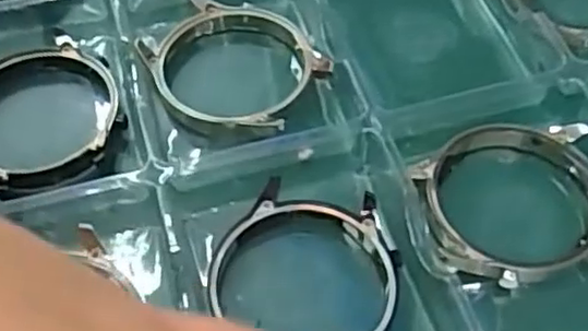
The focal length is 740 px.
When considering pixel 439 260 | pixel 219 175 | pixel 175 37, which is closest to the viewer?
pixel 439 260

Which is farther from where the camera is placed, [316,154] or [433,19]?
[433,19]

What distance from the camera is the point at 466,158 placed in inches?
8.29

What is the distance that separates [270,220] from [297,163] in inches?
0.90

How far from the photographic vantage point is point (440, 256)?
18.0cm

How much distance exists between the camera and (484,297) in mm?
185

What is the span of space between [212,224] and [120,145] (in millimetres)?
40

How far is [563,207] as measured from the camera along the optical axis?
0.652ft

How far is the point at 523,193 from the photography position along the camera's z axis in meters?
0.20

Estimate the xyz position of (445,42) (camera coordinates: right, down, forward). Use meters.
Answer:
(0.047, -0.038, 0.232)

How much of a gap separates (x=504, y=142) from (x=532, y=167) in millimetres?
10

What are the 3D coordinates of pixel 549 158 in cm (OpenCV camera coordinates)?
(7.2, -0.2, 20.8)

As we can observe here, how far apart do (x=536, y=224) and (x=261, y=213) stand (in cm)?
7.4

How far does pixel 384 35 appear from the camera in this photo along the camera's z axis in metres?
0.23

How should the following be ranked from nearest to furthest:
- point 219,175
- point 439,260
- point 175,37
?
1. point 439,260
2. point 219,175
3. point 175,37

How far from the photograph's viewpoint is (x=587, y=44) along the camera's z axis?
0.754 feet

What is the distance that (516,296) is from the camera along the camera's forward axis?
0.616ft

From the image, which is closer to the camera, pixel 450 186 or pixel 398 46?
pixel 450 186

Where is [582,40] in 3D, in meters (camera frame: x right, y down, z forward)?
(0.089, -0.038, 0.229)

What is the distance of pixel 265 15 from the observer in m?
0.23
